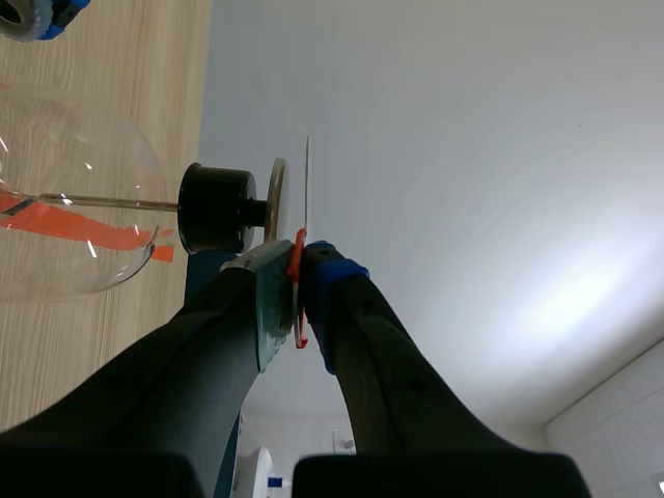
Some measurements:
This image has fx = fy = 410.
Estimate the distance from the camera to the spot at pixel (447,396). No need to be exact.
The depth of the spot at pixel (447,396) is 0.06 meters.
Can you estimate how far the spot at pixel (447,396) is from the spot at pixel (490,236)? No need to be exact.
A straight line from the spot at pixel (490,236) to the spot at pixel (447,396) would be 1.39 meters long.
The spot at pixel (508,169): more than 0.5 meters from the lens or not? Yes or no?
yes
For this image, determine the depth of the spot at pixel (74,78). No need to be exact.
The camera's distance to the spot at pixel (74,78) comes out to 0.27 meters.
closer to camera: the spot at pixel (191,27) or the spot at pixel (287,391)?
In the depth comparison of the spot at pixel (191,27) and the spot at pixel (287,391), the closer one is the spot at pixel (191,27).
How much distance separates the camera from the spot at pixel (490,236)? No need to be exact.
The distance between the lens and the spot at pixel (490,236) is 1.37 meters.
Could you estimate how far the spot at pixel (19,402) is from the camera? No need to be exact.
Seen from the camera, the spot at pixel (19,402) lies at a depth of 0.24 meters.
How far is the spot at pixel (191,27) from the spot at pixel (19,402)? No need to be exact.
The spot at pixel (191,27) and the spot at pixel (19,402) sit about 0.44 meters from each other.
